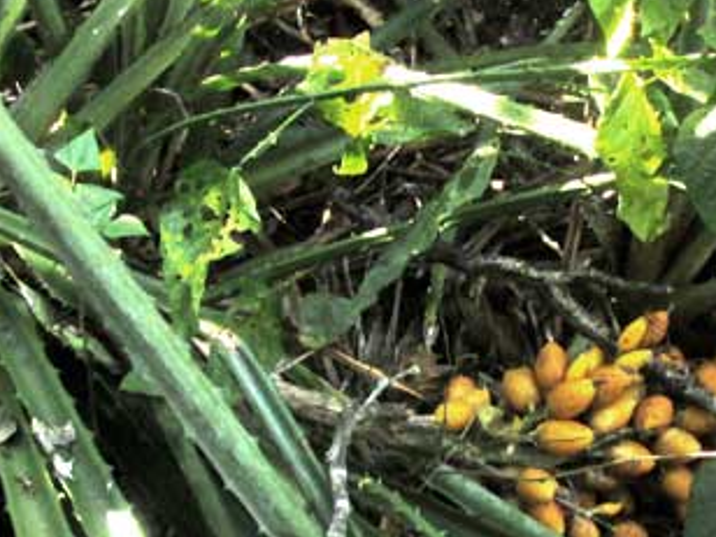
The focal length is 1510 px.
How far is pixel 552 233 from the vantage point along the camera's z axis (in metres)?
1.45

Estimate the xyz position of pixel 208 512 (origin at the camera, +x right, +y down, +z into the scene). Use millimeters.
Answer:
(-103, 168, 1047)

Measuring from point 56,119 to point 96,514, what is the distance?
348 mm

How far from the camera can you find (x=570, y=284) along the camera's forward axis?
1333 mm

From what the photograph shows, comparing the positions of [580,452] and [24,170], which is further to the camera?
[580,452]

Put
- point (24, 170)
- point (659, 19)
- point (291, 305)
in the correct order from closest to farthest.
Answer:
point (24, 170)
point (659, 19)
point (291, 305)

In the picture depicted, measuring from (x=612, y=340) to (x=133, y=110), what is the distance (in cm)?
44

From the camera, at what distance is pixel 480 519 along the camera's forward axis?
116 centimetres

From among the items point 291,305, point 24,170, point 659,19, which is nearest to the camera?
point 24,170

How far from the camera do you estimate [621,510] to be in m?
1.26

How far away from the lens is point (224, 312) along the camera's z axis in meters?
1.17

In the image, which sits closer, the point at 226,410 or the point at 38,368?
the point at 226,410

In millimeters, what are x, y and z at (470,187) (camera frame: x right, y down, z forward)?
(84, -61, 1136)

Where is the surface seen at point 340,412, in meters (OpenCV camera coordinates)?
(-0.01, 0.11, 1.12)

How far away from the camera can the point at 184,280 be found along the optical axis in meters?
1.02

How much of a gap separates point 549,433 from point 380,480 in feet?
0.51

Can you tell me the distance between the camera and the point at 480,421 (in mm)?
1233

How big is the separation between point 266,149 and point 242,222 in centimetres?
23

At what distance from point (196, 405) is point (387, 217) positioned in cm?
66

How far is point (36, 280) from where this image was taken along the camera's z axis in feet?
3.73

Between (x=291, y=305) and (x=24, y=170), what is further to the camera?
(x=291, y=305)

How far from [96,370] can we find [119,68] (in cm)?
26

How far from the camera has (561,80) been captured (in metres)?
1.10
